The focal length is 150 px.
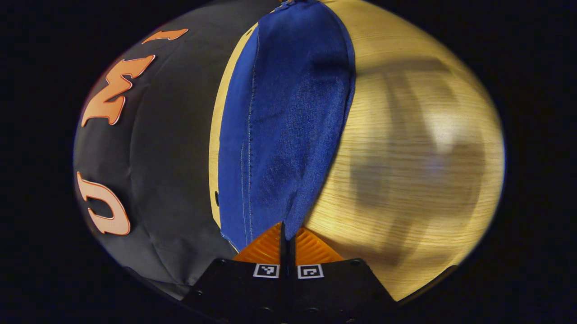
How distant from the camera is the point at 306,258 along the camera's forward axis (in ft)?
0.254

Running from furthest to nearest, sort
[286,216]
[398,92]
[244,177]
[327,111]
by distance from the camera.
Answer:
[244,177], [286,216], [327,111], [398,92]

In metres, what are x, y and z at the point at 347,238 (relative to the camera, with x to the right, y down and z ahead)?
(0.049, 0.068, 0.097)

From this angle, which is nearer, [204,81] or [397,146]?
[397,146]

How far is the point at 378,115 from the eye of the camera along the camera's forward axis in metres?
0.077

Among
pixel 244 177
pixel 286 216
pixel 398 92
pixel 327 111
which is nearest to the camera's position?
pixel 398 92

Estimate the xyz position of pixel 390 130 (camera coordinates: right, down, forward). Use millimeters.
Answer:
(65, -25, 72)

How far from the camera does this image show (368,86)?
7.8 cm

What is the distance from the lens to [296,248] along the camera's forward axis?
93 millimetres

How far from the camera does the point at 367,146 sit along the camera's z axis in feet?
0.284

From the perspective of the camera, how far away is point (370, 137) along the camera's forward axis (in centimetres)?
8.4

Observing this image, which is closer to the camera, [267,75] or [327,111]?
[327,111]

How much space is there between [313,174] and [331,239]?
69mm

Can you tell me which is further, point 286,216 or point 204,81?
point 204,81

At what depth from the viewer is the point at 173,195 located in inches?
16.47

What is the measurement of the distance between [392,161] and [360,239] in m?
0.070

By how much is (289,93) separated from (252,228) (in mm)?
228

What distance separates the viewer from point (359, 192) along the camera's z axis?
0.092 m

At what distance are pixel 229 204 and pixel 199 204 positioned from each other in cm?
32.2

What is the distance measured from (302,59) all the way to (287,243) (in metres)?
0.201

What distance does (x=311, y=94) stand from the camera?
0.108 metres

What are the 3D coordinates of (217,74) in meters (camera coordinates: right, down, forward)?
(-0.332, -0.486, 0.487)

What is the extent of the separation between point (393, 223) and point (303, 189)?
0.260 feet
